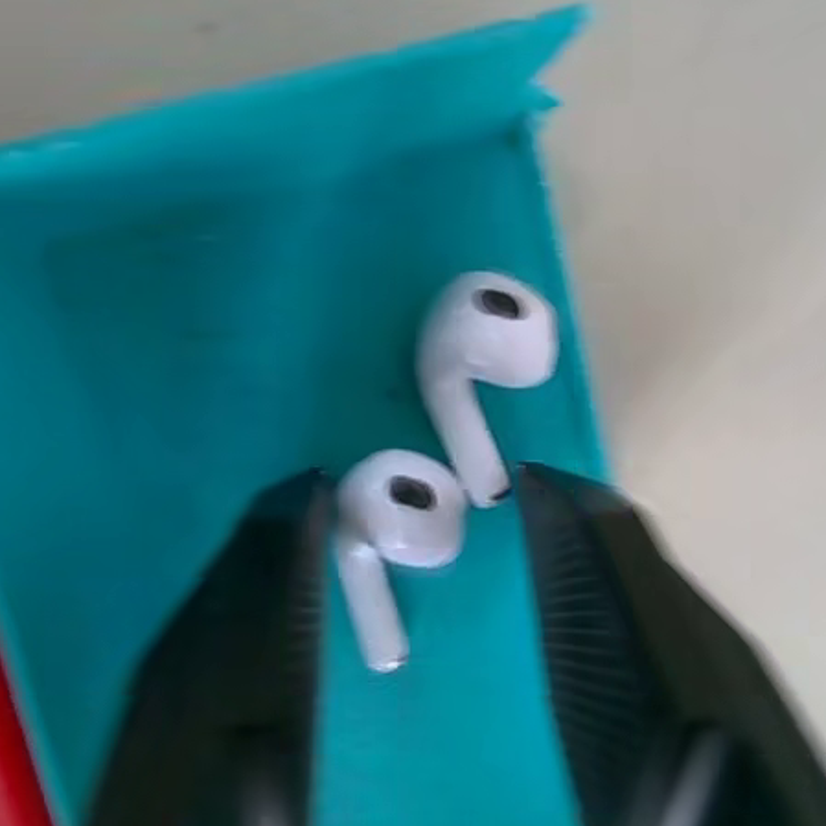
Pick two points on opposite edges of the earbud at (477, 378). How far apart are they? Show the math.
True span ≈ 2.6 cm
Edge pixels: (448, 456), (514, 280)
Span in pixels = √((514 − 448)² + (456 − 280)²) = 188 px
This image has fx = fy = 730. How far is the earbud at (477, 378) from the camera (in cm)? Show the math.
Distance = focal length × true span / span in pixels = 730 × 2.6 / 188 = 10.1 cm
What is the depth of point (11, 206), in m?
0.078
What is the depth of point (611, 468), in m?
0.109
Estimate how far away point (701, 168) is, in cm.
10.6
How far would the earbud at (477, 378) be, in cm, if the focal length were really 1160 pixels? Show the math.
Distance = focal length × true span / span in pixels = 1160 × 2.6 / 188 = 16.0 cm
